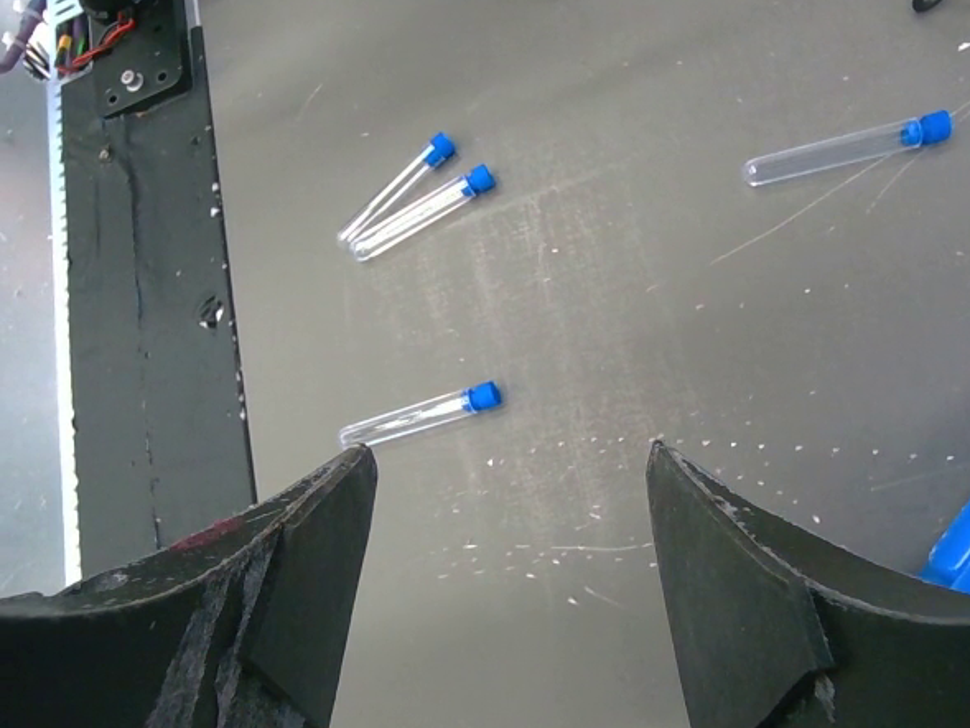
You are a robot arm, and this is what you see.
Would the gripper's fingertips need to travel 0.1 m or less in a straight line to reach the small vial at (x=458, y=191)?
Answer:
No.
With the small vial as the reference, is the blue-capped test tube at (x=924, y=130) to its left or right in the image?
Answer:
Right.
